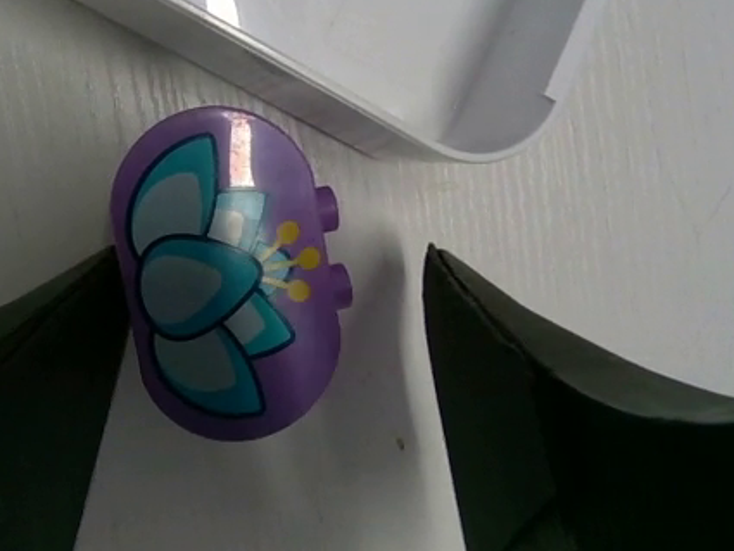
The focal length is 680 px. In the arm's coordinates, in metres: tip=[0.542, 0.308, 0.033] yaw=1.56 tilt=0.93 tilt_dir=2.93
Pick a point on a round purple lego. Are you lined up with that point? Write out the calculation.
Round purple lego: at (221, 213)
Spot straight below the gripper: (275, 263)
Offset right in the picture ≈ -0.016 m
Offset up in the picture ≈ 0.011 m
Picture right, in the arm's axes = (cos(yaw), sin(yaw)) = (cos(1.56), sin(1.56)) = (0.011, 1.000)
Picture up, in the arm's axes = (-sin(yaw), cos(yaw)) = (-1.000, 0.011)
Move = offset right × picture right + offset up × picture up = -0.016 × (0.011, 1.000) + 0.011 × (-1.000, 0.011) = (-0.011, -0.016) m
Goal = tip + move = (0.542, 0.308) + (-0.011, -0.016) = (0.531, 0.292) m
Distance to move = √((-0.011)² + (-0.016)²) = 0.019 m
Lined up (within 0.02 m)? 0.019 < 0.02, so yes
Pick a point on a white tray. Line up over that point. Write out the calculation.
White tray: at (413, 14)
Spot straight below the gripper: (275, 263)
Offset right in the picture ≈ 0.033 m
Offset up in the picture ≈ 0.058 m
Picture right, in the arm's axes = (cos(yaw), sin(yaw)) = (cos(1.56), sin(1.56)) = (0.011, 1.000)
Picture up, in the arm's axes = (-sin(yaw), cos(yaw)) = (-1.000, 0.011)
Move = offset right × picture right + offset up × picture up = 0.033 × (0.011, 1.000) + 0.058 × (-1.000, 0.011) = (-0.058, 0.034) m
Goal = tip + move = (0.542, 0.308) + (-0.058, 0.034) = (0.484, 0.342) m
Distance to move = √((-0.058)² + 0.034²) = 0.067 m
Lined up to begin with (within 0.02 m)? 0.067 ≥ 0.02, so no
